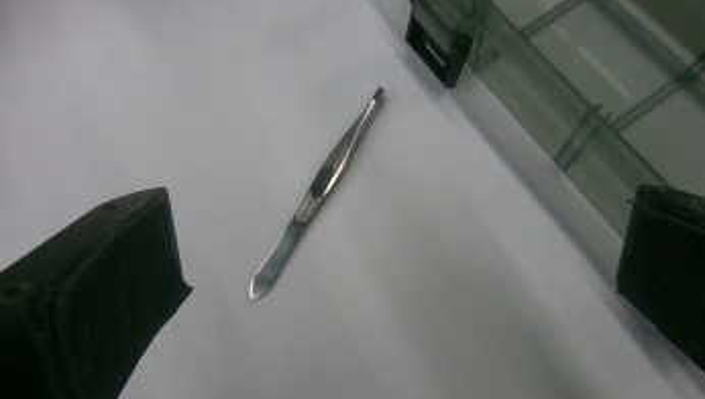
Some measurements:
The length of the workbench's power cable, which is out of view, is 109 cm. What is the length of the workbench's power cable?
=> 109 cm
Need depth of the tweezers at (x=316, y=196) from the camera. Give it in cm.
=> 16.3 centimeters.
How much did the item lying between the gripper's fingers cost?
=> The photo can't tell us how much it cost.
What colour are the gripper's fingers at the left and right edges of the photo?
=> The gripper's fingers are black.
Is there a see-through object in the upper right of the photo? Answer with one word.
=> Yes
